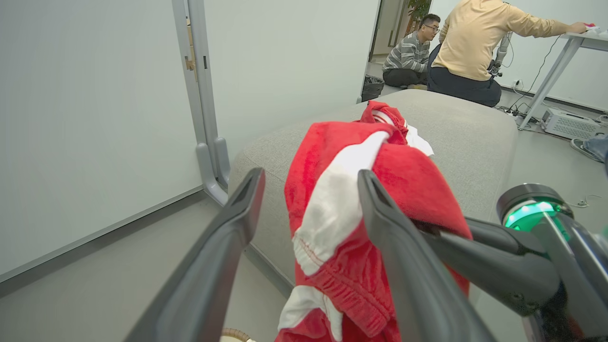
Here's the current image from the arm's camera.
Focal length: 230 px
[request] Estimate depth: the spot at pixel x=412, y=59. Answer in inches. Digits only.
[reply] 94.2
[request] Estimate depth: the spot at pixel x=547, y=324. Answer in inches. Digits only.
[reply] 3.7
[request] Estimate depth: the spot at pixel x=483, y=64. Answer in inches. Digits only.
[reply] 64.0
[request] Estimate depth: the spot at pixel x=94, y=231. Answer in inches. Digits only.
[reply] 23.9
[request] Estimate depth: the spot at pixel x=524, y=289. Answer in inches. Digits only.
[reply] 3.7
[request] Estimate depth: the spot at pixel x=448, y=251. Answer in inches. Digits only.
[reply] 4.2
